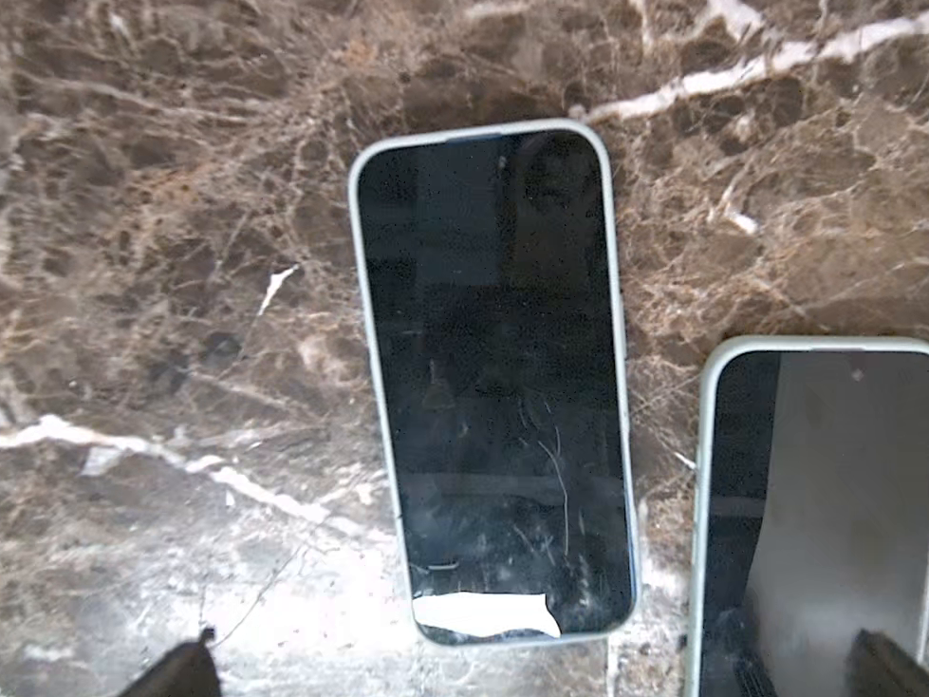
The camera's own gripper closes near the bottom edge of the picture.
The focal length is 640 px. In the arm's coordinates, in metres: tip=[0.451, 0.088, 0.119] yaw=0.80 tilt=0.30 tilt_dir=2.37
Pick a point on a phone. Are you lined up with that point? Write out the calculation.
Phone: pixel (478, 210)
Going straight down, the gripper lands at: (525, 430)
Error right in the image ≈ -0.014 m
Error up in the image ≈ 0.062 m
Image right, in the arm's axes = (cos(yaw), sin(yaw)) = (cos(0.80), sin(0.80)) = (0.697, 0.717)
Image up, in the arm's axes = (-sin(yaw), cos(yaw)) = (-0.717, 0.697)
Move = error right × image right + error up × image up = -0.014 × (0.697, 0.717) + 0.062 × (-0.717, 0.697) = (-0.054, 0.033) m
Goal = tip + move = (0.451, 0.088) + (-0.054, 0.033) = (0.397, 0.121) m
Length of the move = √((-0.054)² + 0.033²) = 0.063 m
Lined up (within 0.02 m)? 0.063 ≥ 0.02, so no
